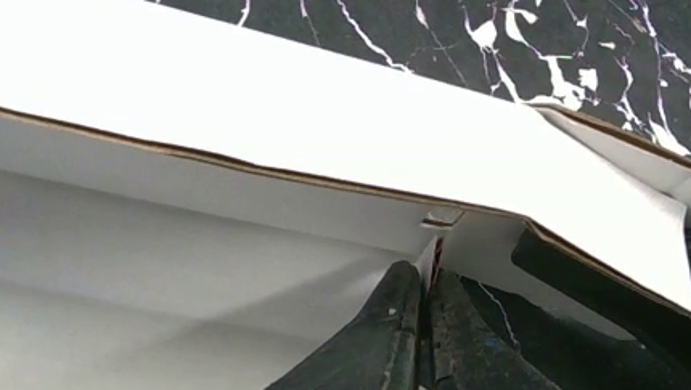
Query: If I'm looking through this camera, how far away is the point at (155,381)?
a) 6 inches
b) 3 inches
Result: a
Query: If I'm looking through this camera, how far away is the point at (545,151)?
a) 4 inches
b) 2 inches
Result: a
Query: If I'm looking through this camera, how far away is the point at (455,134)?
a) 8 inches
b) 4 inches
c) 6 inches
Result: b
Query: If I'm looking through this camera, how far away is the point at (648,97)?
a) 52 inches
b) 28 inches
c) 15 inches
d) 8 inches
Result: d
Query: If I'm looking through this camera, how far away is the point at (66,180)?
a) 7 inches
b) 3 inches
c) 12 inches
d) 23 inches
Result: a
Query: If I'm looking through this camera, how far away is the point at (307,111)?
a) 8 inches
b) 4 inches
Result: b
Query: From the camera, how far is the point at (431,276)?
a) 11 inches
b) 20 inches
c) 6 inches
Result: c
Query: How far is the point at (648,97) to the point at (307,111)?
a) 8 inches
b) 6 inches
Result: b
